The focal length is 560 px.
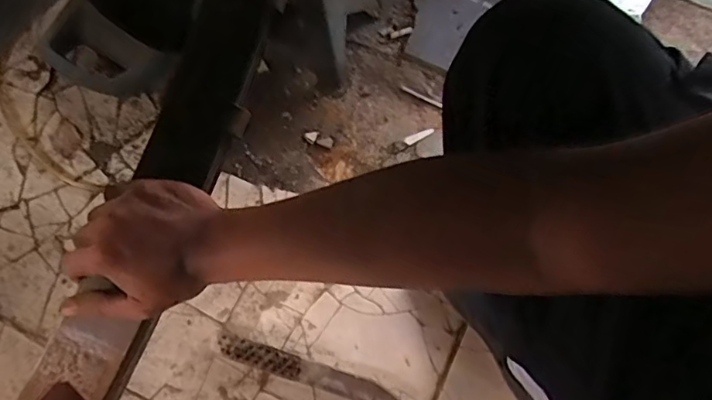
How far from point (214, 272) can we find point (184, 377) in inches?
11.61

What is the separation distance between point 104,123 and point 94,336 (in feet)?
1.327

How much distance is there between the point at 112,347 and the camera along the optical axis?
1.447 ft

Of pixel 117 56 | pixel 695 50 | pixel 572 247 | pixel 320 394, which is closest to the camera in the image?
pixel 572 247

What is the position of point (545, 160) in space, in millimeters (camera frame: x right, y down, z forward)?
(100, -21, 300)

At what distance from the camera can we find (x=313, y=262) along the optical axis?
38.8 centimetres

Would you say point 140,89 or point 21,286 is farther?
point 140,89

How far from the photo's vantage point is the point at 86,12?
708mm

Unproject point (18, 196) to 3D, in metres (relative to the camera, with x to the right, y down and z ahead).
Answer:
(-0.437, -0.004, 0.706)

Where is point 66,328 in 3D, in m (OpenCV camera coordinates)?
(-0.235, 0.104, 0.446)

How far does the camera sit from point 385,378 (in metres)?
0.680

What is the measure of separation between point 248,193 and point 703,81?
1.801 feet

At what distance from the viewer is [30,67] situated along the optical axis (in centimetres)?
75.2

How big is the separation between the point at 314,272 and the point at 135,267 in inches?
5.51

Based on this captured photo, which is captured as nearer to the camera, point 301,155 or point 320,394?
point 320,394

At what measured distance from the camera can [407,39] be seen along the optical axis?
0.837 meters

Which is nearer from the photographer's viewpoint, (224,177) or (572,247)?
(572,247)

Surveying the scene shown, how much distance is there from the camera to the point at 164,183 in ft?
1.491

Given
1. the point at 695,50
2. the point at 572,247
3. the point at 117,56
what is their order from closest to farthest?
the point at 572,247, the point at 117,56, the point at 695,50

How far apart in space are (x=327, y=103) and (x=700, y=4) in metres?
0.578

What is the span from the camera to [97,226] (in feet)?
1.415

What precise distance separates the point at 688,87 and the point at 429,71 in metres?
0.516

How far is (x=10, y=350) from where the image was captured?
650 millimetres
